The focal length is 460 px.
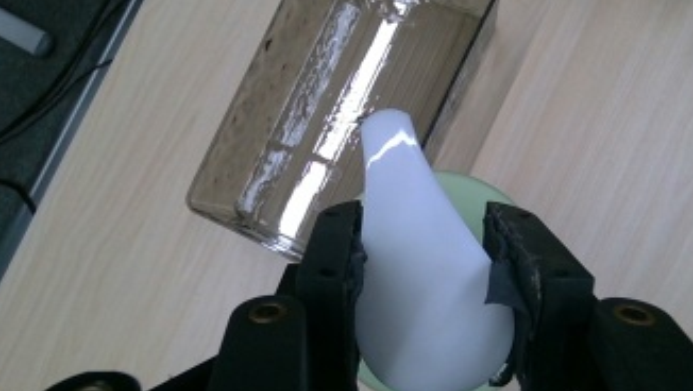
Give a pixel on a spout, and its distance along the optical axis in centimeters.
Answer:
(390,139), 13.7 centimeters

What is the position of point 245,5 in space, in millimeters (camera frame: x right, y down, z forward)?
(-97, -186, 469)

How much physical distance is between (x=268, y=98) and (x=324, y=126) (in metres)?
0.05

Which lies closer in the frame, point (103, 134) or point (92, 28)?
point (103, 134)

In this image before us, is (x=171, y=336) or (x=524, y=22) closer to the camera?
(x=524, y=22)

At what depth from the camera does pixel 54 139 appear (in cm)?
128.1

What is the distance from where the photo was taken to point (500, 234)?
104 millimetres

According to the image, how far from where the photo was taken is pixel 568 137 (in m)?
0.38

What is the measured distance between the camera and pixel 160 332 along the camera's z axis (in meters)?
0.45

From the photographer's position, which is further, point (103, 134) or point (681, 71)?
point (103, 134)

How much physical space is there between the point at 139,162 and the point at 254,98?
0.16 metres

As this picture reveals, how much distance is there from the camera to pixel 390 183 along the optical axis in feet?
0.39

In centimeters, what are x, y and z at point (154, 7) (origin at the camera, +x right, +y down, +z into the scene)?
(-19.4, -19.1, 49.6)

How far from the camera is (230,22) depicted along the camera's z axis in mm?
471

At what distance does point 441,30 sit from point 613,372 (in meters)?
0.40

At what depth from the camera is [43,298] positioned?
1.584 ft

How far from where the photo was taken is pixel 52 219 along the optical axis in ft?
1.62

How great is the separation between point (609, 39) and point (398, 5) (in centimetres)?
18.6
